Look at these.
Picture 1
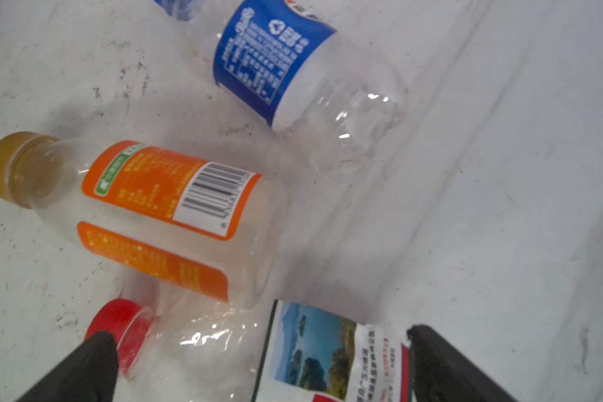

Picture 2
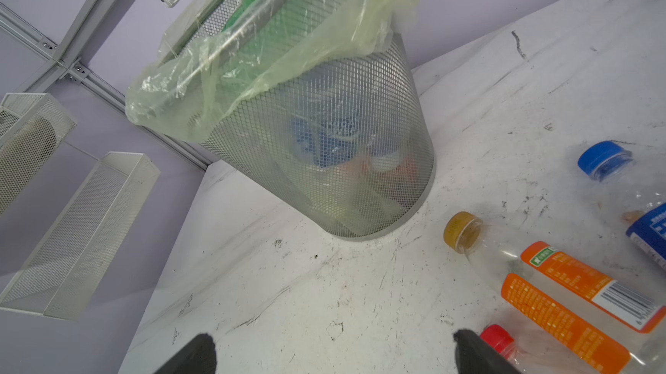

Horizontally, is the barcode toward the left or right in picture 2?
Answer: right
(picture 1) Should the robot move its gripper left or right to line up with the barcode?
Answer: left
